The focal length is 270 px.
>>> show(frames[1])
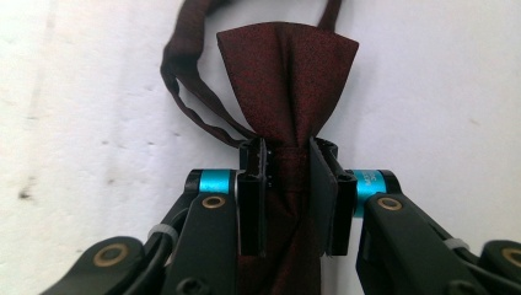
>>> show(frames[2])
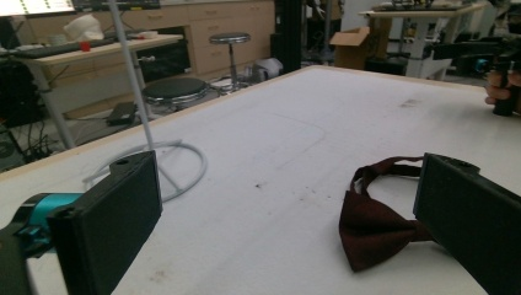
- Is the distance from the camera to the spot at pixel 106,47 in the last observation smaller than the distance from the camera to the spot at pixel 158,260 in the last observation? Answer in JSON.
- {"result": false}
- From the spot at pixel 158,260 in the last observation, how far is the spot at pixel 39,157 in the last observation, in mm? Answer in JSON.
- {"result_mm": 1983}
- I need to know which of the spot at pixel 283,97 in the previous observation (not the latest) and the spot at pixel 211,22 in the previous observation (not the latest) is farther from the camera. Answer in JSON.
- {"result": "spot at pixel 211,22 in the previous observation (not the latest)"}
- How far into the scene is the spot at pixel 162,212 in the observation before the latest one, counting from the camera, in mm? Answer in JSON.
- {"result_mm": 126}
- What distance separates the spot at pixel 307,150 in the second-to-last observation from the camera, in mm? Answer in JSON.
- {"result_mm": 98}
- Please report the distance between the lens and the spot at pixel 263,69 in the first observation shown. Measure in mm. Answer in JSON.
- {"result_mm": 102}
